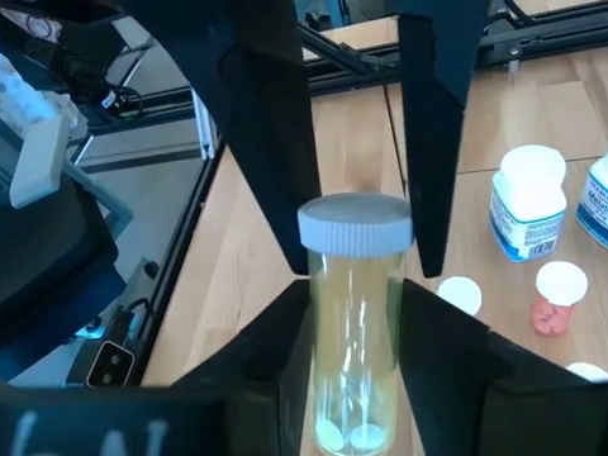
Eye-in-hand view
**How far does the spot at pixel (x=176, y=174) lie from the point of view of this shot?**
2063 mm

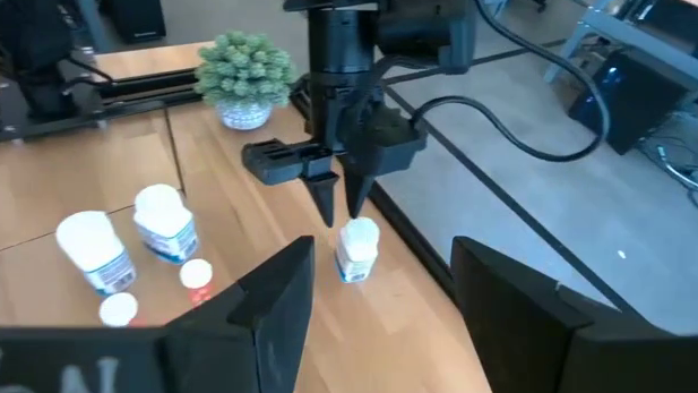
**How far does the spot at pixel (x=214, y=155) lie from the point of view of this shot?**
571 mm

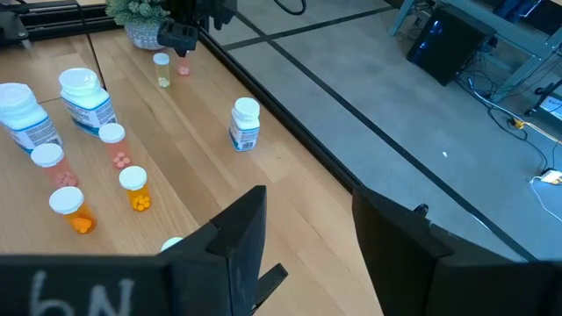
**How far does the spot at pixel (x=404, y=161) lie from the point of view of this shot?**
1841 mm

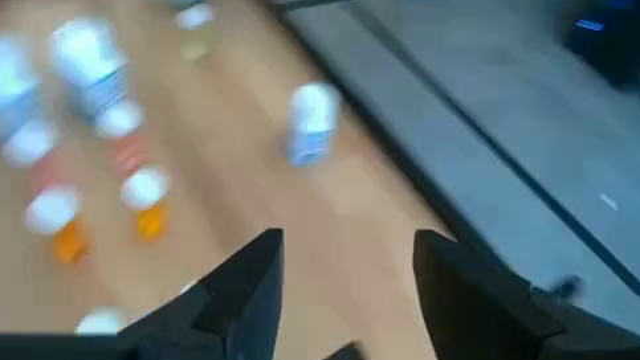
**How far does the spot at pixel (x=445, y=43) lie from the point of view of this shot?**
2362 mm

